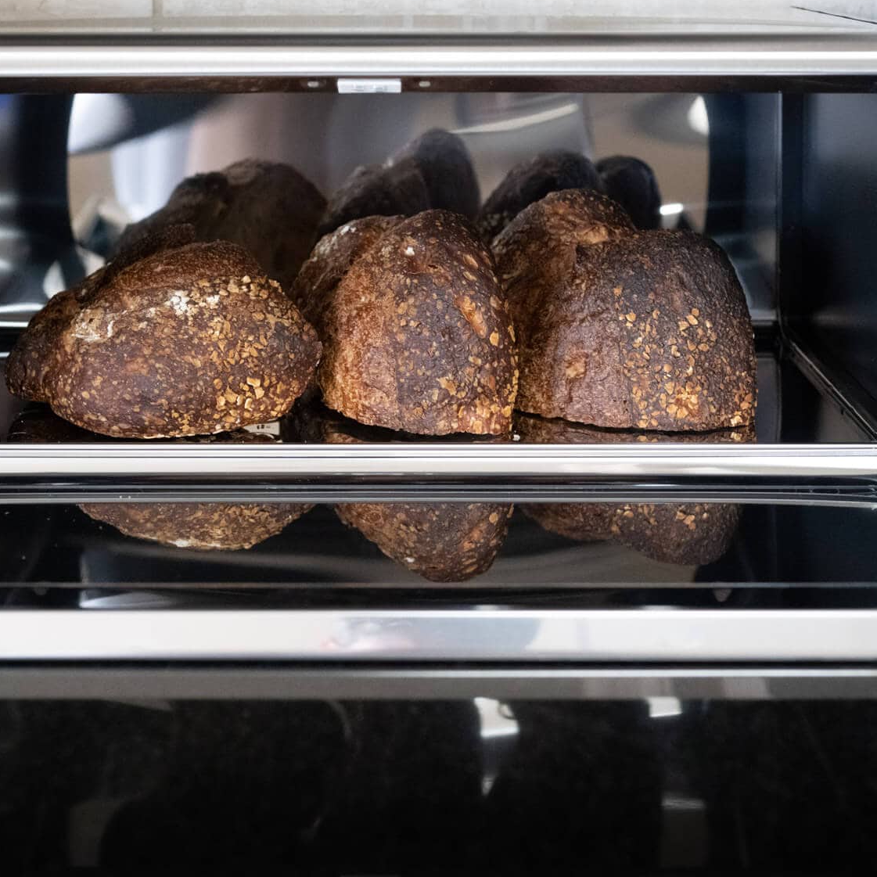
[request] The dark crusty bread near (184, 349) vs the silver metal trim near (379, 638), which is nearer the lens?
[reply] the silver metal trim
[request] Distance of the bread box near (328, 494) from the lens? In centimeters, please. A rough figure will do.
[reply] 82 centimeters
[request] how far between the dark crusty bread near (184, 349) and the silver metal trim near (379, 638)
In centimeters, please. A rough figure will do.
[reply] 18 centimeters
